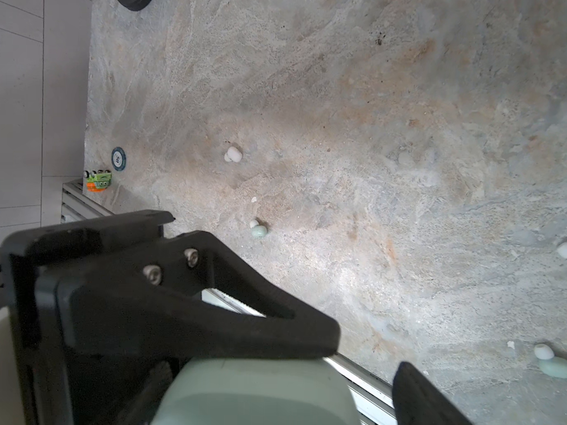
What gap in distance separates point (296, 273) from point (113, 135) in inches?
16.44

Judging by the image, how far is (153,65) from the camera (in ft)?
1.439

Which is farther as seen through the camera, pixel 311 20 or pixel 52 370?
pixel 311 20

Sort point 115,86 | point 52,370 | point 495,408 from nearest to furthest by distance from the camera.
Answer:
1. point 52,370
2. point 495,408
3. point 115,86

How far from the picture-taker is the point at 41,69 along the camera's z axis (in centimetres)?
52.4

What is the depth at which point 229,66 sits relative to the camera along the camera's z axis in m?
0.371

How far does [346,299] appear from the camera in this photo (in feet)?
1.086

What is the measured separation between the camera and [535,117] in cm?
23.4

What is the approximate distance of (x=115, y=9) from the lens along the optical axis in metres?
0.466

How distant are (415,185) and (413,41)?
0.419 ft

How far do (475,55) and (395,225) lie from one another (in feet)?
0.515

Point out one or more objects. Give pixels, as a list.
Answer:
- mint-green charging case [255,403]

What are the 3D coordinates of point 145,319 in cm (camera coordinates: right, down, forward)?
(-4.0, 2.9, 7.9)

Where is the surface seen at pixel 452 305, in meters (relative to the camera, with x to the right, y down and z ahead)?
(0.168, 0.086, 0.279)

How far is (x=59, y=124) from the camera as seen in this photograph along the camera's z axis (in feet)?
1.888

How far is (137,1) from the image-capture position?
42.2 centimetres

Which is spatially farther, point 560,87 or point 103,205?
point 103,205

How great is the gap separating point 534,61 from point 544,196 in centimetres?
10.3
